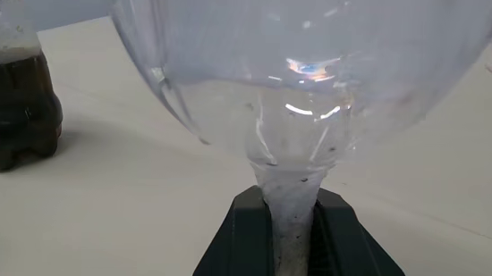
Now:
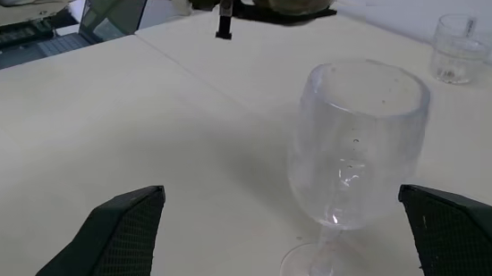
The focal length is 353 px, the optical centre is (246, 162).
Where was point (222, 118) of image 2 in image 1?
[100, 119]
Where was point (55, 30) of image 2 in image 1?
out of view
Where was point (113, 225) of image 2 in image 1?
on the gripper
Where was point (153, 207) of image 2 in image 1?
on the gripper
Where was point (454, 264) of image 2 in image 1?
on the gripper
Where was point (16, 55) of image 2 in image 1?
out of view
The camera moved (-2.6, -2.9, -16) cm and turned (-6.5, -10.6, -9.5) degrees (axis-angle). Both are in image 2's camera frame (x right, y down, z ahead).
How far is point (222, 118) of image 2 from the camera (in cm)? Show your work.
Same point in image 1: (100, 119)
Lens distortion: small
With the camera's turn undone = (100, 119) rotated by (6.5, 10.6, 9.5) degrees = (181, 63)
Disparity in y = 63 − 118 = -55 px
Pixels from centre = 63 − 162 = -99 px
Depth = (focal length × move down − pixels from centre × move ahead) ÷ disparity = (353 × (-2.9) − (-99) × (-16)) ÷ (-55) = (-1023.7 − 1584) ÷ (-55) = -2607.7 ÷ (-55) = 47.4 cm
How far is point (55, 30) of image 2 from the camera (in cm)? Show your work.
Same point in image 1: out of view, so can't triangulate
Depth by eye ≈ 101.6 cm
